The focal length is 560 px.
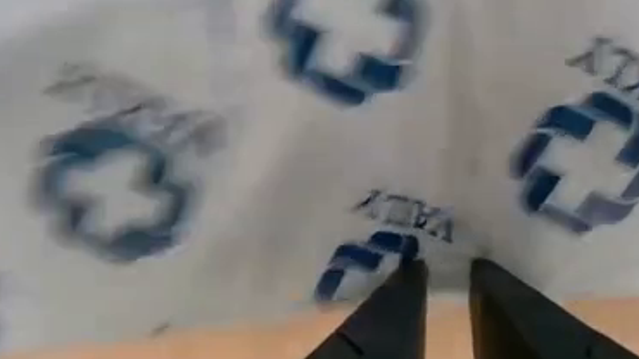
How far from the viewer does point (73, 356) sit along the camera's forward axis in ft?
0.51

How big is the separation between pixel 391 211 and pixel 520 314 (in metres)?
0.04

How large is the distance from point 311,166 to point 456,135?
0.03 metres

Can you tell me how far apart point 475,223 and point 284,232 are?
0.04 metres

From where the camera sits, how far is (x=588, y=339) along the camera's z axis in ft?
0.22

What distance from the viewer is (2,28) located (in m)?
0.10

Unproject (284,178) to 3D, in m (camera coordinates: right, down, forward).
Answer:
(-0.006, 0.000, 0.109)

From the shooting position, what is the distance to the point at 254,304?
12.0 centimetres

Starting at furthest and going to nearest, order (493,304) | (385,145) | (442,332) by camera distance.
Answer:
(442,332), (385,145), (493,304)

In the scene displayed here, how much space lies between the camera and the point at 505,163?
10.6cm

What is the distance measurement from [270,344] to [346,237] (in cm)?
4.9

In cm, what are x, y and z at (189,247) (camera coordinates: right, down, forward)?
(-2.6, 1.4, 11.6)

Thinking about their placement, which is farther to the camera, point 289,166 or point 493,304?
point 289,166

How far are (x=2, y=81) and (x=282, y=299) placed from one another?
0.07 metres

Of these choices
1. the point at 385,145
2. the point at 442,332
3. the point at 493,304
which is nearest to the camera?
the point at 493,304

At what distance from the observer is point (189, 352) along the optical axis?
15.1 centimetres

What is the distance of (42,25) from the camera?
0.10 meters

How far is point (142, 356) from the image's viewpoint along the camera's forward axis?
0.500 feet

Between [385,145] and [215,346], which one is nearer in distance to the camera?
[385,145]

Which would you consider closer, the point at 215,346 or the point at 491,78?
the point at 491,78

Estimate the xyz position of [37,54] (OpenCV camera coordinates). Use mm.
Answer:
(-49, -22, 102)

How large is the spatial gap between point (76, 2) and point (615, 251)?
0.11 m

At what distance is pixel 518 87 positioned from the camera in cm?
10.1
